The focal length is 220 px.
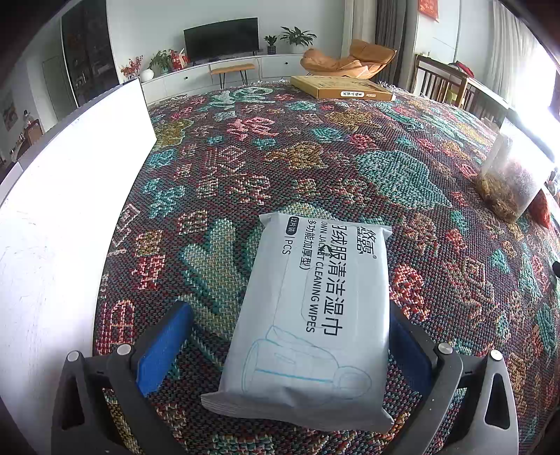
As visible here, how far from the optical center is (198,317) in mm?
108

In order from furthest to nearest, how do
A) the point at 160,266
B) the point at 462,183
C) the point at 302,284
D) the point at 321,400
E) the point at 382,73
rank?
the point at 382,73 → the point at 462,183 → the point at 160,266 → the point at 302,284 → the point at 321,400

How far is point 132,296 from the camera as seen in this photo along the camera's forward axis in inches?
4.45

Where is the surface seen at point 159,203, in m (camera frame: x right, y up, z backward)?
(-0.106, 0.032, -0.161)

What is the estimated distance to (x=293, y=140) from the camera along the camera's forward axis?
0.706ft

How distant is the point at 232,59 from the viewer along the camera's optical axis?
1753 mm

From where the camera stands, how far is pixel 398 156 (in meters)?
0.202

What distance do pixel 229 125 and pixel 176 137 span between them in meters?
0.074

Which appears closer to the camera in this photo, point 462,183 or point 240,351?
point 240,351

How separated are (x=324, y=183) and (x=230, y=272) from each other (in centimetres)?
10.4

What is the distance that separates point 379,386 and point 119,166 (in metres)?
0.249

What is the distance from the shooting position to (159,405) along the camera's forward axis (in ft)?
0.248

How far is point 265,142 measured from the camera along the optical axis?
0.213 meters

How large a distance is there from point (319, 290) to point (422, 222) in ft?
0.390

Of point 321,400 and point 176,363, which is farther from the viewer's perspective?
point 176,363

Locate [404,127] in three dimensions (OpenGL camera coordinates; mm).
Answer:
(186, 175, -260)

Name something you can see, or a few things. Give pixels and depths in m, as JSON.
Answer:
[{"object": "coarse woven cloth", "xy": [315, 165], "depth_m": 0.186}, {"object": "wipes pack", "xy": [312, 322], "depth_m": 0.080}]

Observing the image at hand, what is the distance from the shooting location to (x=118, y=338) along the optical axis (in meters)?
0.096
